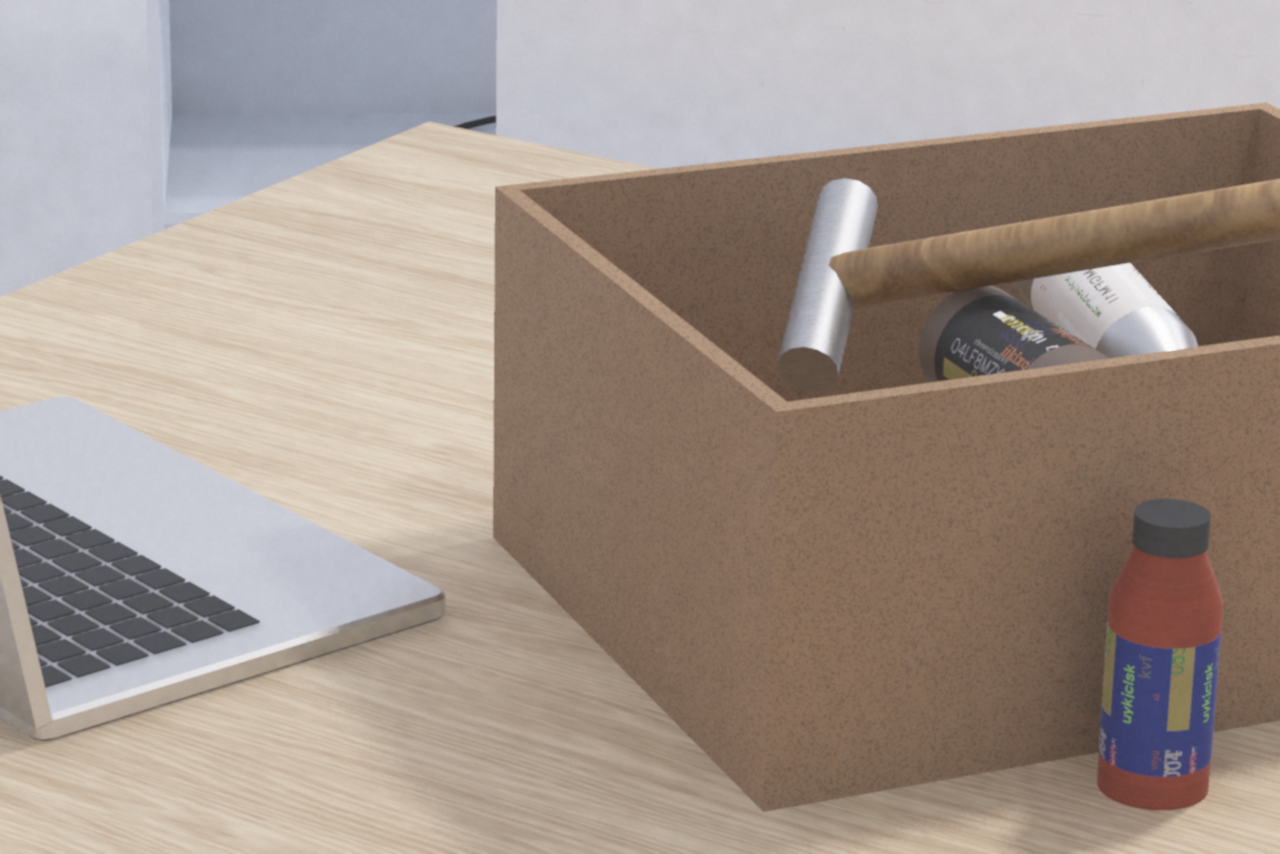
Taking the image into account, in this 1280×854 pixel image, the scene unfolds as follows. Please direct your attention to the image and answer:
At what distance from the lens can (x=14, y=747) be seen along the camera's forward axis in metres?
1.596

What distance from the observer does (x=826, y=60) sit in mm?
2371

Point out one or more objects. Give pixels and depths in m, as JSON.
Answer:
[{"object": "hammer", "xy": [989, 257], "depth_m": 1.688}]

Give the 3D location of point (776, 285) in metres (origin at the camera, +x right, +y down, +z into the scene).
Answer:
(0.063, -0.066, 1.815)

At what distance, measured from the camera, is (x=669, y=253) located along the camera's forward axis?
178.7cm

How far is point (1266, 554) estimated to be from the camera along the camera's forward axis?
5.280ft

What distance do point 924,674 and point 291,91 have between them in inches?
71.39

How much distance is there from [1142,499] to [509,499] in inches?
13.17

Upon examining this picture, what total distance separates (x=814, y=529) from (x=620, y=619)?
17.8cm

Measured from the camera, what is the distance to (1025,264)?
1.684 meters

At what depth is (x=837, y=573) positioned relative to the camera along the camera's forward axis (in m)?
1.529

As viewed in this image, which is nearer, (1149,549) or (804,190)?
(1149,549)

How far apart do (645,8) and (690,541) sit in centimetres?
89.5

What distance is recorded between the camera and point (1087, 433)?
1553 mm

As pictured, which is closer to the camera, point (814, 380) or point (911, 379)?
point (814, 380)

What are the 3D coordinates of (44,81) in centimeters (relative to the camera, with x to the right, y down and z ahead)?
(-61.1, -35.5, 401.9)

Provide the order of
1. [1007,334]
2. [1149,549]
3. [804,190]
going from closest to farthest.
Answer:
[1149,549]
[1007,334]
[804,190]

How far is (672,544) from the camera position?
1608 millimetres
